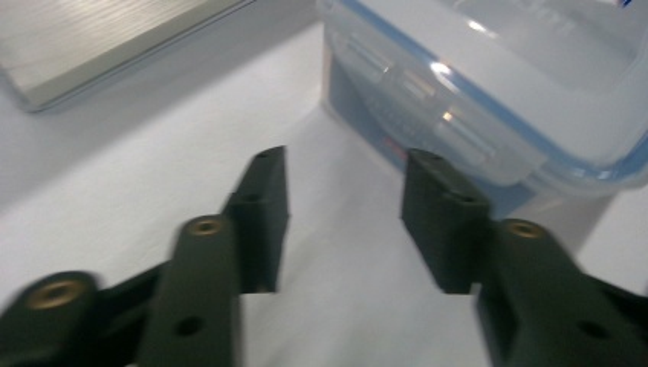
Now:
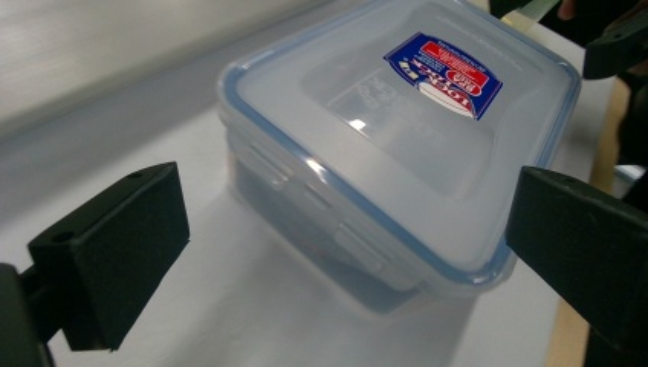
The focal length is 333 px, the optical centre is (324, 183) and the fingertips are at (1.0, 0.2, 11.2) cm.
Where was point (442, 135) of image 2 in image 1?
[580, 30]
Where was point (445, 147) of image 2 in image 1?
[583, 43]
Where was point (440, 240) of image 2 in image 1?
[560, 132]
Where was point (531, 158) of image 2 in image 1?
out of view
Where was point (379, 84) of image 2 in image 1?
out of view
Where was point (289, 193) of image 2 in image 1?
[388, 86]
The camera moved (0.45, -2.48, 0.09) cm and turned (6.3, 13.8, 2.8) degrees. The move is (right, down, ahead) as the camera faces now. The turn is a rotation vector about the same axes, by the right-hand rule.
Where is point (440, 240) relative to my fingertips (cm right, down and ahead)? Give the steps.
In image 1: (560, 132)
Lens distortion: small
With the camera's turn undone = (560, 132) rotated by (-6.3, -13.8, -2.8) degrees = (452, 165)
Parallax in y = 165 - 240 = -75 px
Pixels from centre = 165 - 183 = -18 px
Depth = (focal length * move down - pixels from centre * move ahead) / parallax = (333 * (-2.48) - (-18) * 0.09) / (-75) = (-825.84 - (-1.62)) / (-75) = -824.22 / (-75) = 11.0 cm
Right of the camera = (x - centre x) * depth / focal length = (440 - 324) * 11.0 / 333 = 3.8 cm
Down from the camera = (y - centre y) * depth / focal length = (240 - 183) * 11.0 / 333 = 1.9 cm
Offset = (right, down, depth) - fingertips = (3.8, 1.9, 11.0) - (1.0, 0.2, 11.2) = (2.8, 1.7, -0.2) cm
Is that point where the fingertips would close? maybe
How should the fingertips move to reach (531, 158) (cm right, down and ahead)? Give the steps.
In image 1: out of view, so can't triangulate
Estimated depth ≈ 14.2 cm
Right of the camera = (x - centre x) * depth / focal length = (531 - 324) * 14.2 / 333 = 8.8 cm
Down from the camera = (y - centre y) * depth / focal length = (158 - 183) * 14.2 / 333 = -1.1 cm
Offset = (right, down, depth) - fingertips = (8.8, -1.1, 14.2) - (1.0, 0.2, 11.2) = (7.8, -1.3, 3.0) cm
Is that point where the fingertips would close? no
